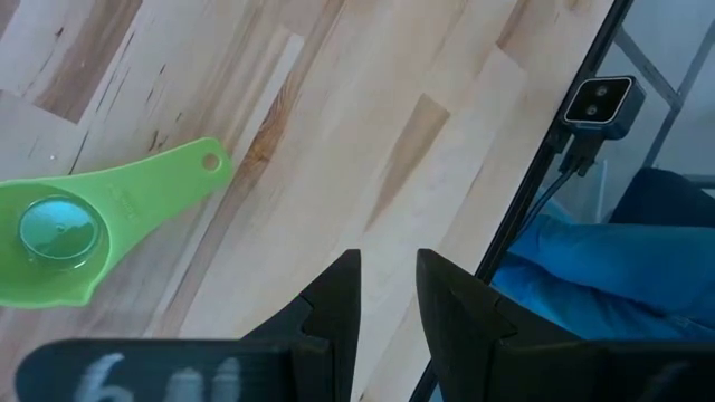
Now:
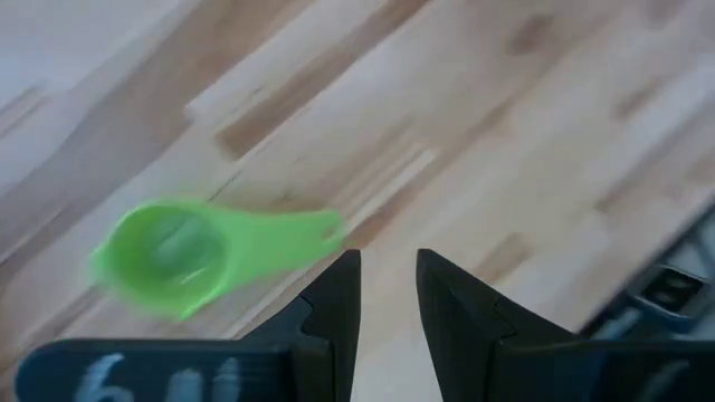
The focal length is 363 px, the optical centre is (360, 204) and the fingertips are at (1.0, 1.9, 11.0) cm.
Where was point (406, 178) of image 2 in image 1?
[286, 69]
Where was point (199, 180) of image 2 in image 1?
[44, 155]
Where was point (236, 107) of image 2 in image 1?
[45, 61]
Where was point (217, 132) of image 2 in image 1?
[34, 98]
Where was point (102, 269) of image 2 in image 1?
out of view
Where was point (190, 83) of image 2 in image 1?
out of view
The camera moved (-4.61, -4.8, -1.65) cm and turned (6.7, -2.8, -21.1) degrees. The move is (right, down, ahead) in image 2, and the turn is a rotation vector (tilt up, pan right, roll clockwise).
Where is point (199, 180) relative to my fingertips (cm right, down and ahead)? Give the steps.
Same point in image 1: (44, 155)
Lens distortion: small
Corrected for the turn = (44, 155) rotated by (-6.7, 2.8, 21.1) degrees = (109, 98)
Shift in x = 109 − 199 = -90 px
Pixels from centre = 109 − 360 = -251 px
Depth = (focal length × move right − pixels from centre × move ahead) / shift = (363 × (-4.61) − (-251) × (-1.65)) / (-90) = (-1673.43 − 414.15) / (-90) = -2087.58 / (-90) = 23.2 cm
Right of the camera = (x − centre x) × depth / focal length = (199 − 360) × 23.2 / 363 = -10.3 cm
Down from the camera = (y − centre y) × depth / focal length = (180 − 204) × 23.2 / 363 = -1.5 cm
From the fingertips = (right, down, depth) − fingertips = (-10.3, -1.5, 23.2) − (1.0, 1.9, 11.0) = (-11.3, -3.4, 12.2) cm
Would closing now pinch that exact spot? no
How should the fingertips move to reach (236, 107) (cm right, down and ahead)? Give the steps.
Same point in image 1: (45, 61)
Lens distortion: small
Corrected for the turn = (45, 61) rotated by (-6.7, 2.8, 21.1) degrees = (148, 21)
Shift in x = 148 − 236 = -88 px
Pixels from centre = 148 − 360 = -212 px
Depth = (focal length × move right − pixels from centre × move ahead) / shift = (363 × (-4.61) − (-212) × (-1.65)) / (-88) = (-1673.43 − 349.8) / (-88) = -2023.23 / (-88) = 23.0 cm
Right of the camera = (x − centre x) × depth / focal length = (236 − 360) × 23.0 / 363 = -7.9 cm
Down from the camera = (y − centre y) × depth / focal length = (107 − 204) × 23.0 / 363 = -6.1 cm
From the fingertips = (right, down, depth) − fingertips = (-7.9, -6.1, 23.0) − (1.0, 1.9, 11.0) = (-8.9, -8.0, 12.0) cm
Would closing now pinch that exact spot? no
